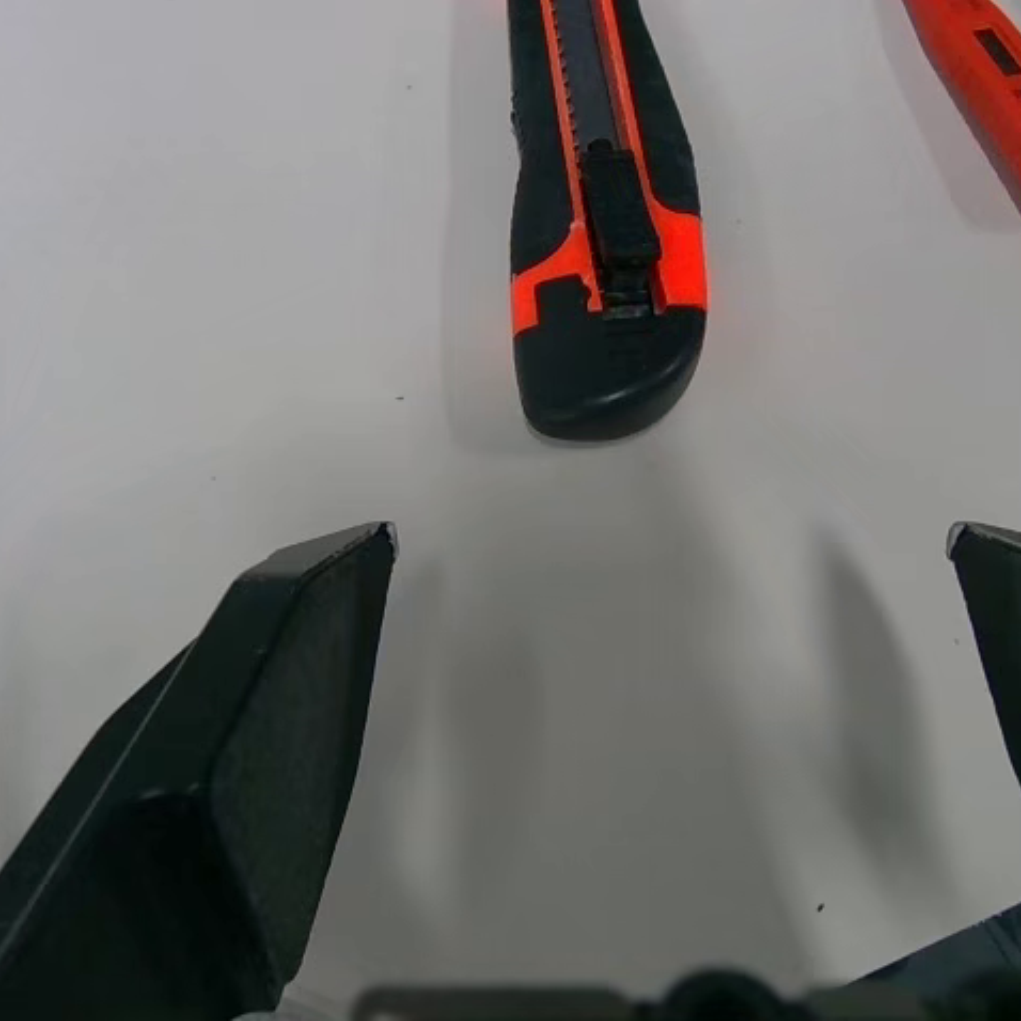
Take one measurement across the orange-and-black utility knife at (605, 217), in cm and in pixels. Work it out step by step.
Physical span ≈ 3.4 cm
Edge pixels: (513, 218), (699, 216)
Apparent span = sqrt((699 - 513)^2 + (218 - 216)^2) = 186 px
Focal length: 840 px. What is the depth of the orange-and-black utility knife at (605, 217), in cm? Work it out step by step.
Distance = focal length * physical span / apparent span = 840 * 3.4 / 186 = 15.4 cm
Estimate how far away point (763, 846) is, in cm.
12.2
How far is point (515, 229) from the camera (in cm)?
15.4
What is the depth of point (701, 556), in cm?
13.7
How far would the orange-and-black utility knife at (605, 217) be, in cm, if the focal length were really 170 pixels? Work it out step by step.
Distance = focal length * physical span / apparent span = 170 * 3.4 / 186 = 3.1 cm
